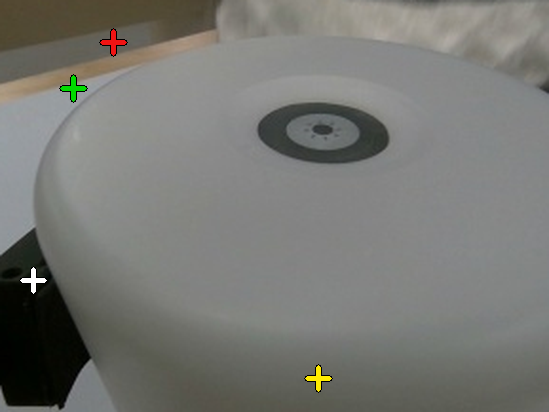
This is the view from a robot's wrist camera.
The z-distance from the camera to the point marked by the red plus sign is 1.62 metres.
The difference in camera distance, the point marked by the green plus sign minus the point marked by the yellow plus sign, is 0.33 metres.
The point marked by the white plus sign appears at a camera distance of 0.07 metres.
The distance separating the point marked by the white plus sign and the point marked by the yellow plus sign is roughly 0.06 metres.
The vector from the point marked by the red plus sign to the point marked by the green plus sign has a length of 1.43 metres.
